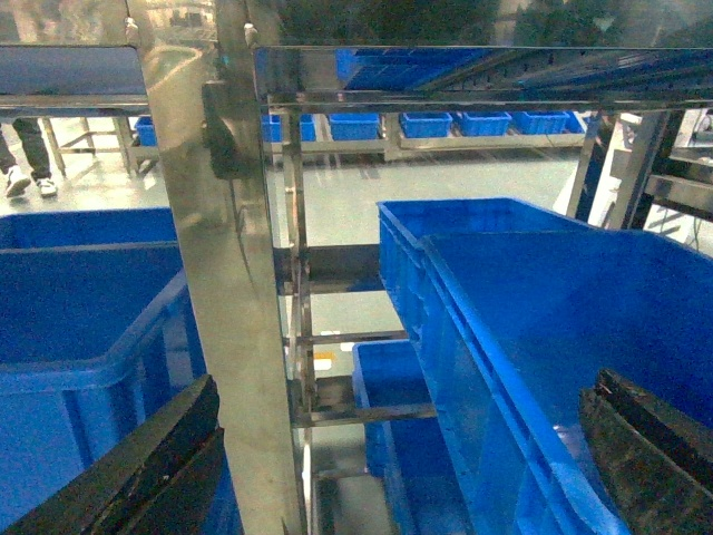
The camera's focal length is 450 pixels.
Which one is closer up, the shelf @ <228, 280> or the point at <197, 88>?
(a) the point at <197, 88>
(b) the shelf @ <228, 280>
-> (a)
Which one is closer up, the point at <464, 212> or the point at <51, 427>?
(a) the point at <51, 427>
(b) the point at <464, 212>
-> (a)
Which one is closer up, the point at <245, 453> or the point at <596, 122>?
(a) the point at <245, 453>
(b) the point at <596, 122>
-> (a)
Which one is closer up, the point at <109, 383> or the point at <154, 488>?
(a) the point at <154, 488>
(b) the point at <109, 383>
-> (a)
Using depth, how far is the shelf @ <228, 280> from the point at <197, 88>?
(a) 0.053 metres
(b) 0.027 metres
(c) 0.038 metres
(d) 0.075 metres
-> (d)
